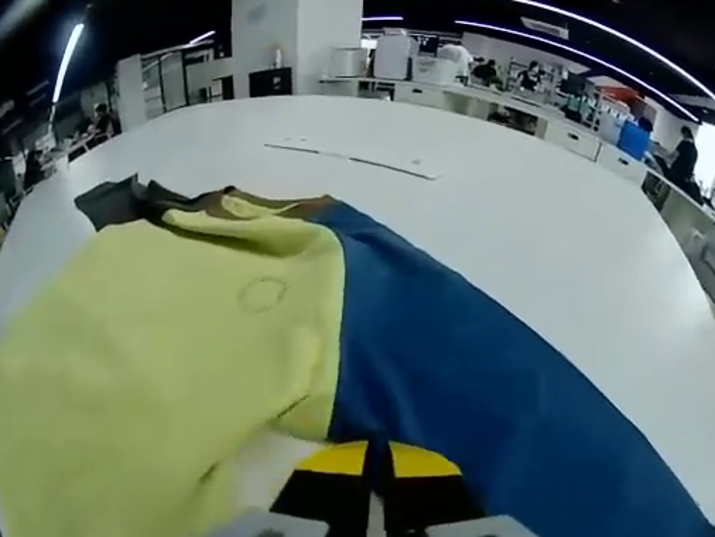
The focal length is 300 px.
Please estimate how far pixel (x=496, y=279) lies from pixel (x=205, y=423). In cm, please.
Somewhere around 21.1 cm.
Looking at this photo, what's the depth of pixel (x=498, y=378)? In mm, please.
It's roughly 138 mm from the lens.
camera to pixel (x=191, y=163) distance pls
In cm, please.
About 43.0 cm from the camera.
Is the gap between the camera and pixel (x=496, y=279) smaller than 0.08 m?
No
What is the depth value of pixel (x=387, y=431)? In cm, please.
Looks like 11.7 cm.
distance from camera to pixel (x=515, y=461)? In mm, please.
The camera is 103 mm from pixel (x=515, y=461).
